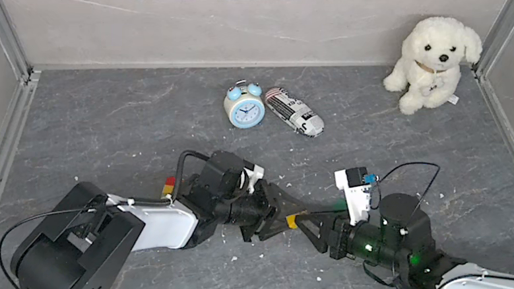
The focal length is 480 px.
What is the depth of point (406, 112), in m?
1.136
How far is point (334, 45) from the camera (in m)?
1.219
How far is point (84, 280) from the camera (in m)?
0.488
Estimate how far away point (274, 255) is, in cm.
91.8
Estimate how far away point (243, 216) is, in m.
0.807
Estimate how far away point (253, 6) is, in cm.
113.2
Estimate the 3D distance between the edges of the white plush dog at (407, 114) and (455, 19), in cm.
23.8
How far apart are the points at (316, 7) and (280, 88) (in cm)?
20.8
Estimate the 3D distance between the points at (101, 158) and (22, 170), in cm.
17.1
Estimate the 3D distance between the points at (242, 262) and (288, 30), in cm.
57.0
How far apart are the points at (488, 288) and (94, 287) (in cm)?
45.5
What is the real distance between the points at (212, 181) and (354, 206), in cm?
23.7
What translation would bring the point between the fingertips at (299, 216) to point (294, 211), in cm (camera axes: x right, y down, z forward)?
-1.4, -1.7, -4.1
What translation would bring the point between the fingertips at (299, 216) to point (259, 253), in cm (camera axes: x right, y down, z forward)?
-7.0, 7.9, 3.6
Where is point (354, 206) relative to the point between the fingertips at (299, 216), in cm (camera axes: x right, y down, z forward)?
7.6, -3.7, -10.0
